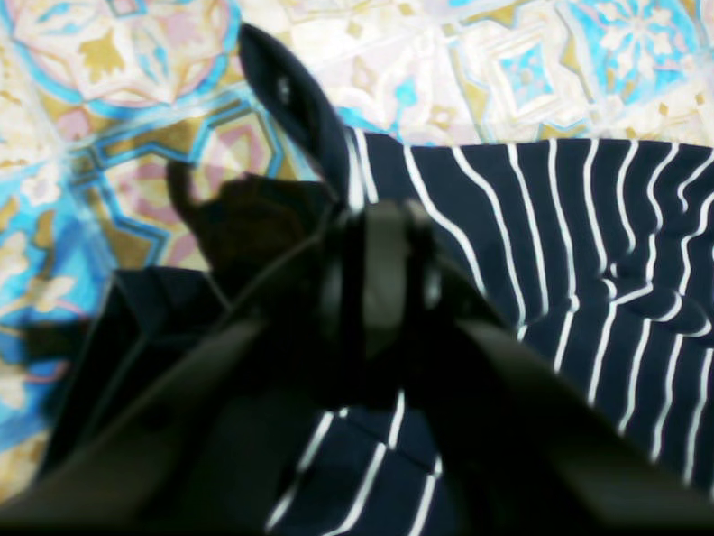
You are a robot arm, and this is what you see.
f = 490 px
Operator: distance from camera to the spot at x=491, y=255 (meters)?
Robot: Depth: 0.222 m.
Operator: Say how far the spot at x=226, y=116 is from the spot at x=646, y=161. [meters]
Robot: Estimated: 0.221 m.
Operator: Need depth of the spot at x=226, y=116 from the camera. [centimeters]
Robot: It's 20.7 cm away.
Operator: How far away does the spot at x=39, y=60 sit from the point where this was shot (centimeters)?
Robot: Somewhere near 18.8 cm.
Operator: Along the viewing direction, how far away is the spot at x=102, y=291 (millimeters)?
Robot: It's roughly 188 mm from the lens.
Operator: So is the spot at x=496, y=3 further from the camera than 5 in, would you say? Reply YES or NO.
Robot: YES.
